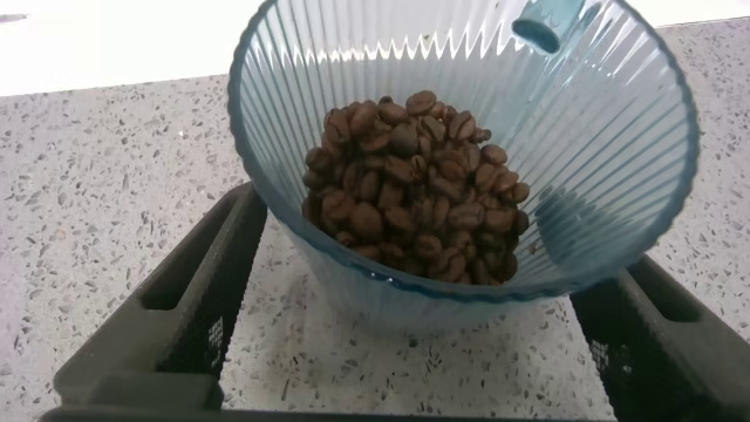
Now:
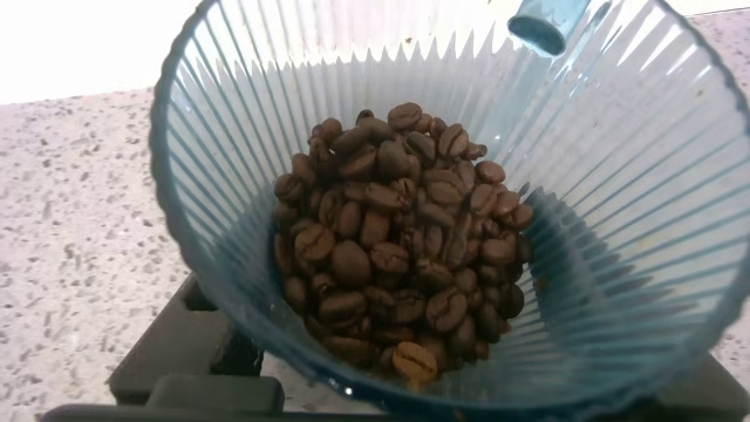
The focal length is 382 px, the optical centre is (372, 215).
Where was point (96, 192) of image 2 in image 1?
[167, 168]
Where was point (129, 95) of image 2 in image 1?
[193, 82]
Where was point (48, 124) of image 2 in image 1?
[125, 107]
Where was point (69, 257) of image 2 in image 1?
[145, 222]
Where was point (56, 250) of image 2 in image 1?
[134, 216]
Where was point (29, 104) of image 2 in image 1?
[109, 89]
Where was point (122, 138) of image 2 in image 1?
[188, 121]
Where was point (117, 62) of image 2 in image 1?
[185, 53]
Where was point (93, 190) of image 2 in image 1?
[163, 165]
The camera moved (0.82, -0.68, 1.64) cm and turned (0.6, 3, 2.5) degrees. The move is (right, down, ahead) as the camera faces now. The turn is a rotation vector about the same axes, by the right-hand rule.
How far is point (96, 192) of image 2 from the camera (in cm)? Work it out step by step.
Same point in image 1: (167, 168)
Lens distortion: small
With the camera's turn undone = (167, 168) rotated by (-0.6, -3, -2.5) degrees = (139, 180)
Parallax in x = 139 - 96 = 43 px
Pixels from centre = 139 - 372 = -233 px
Depth = (focal length * move right - pixels from centre * move ahead) / parallax = (382 * 0.82 - (-233) * 1.64) / 43 = (313.24 - (-382.12)) / 43 = 695.36 / 43 = 16.2 cm
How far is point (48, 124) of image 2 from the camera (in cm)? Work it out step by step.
Same point in image 1: (125, 107)
Lens distortion: small
With the camera's turn undone = (125, 107) rotated by (-0.6, -3, -2.5) degrees = (92, 119)
Parallax in x = 92 - 48 = 44 px
Pixels from centre = 92 - 372 = -280 px
Depth = (focal length * move right - pixels from centre * move ahead) / parallax = (382 * 0.82 - (-280) * 1.64) / 44 = (313.24 - (-459.2)) / 44 = 772.44 / 44 = 17.6 cm
